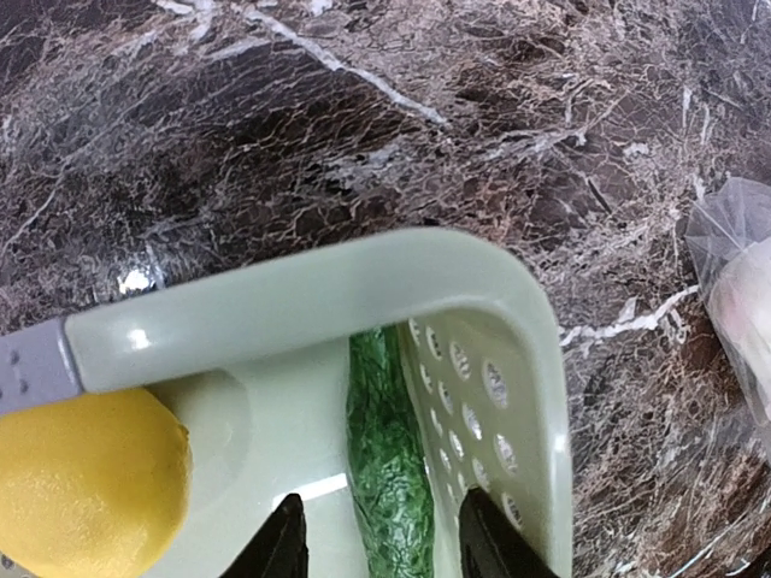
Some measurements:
How far apart are the fingertips and the yellow toy lemon? A rough figure will do.
8 centimeters
In this image, is the dark green cucumber less than 3 centimeters from the tips of the fingers? Return a boolean.
true
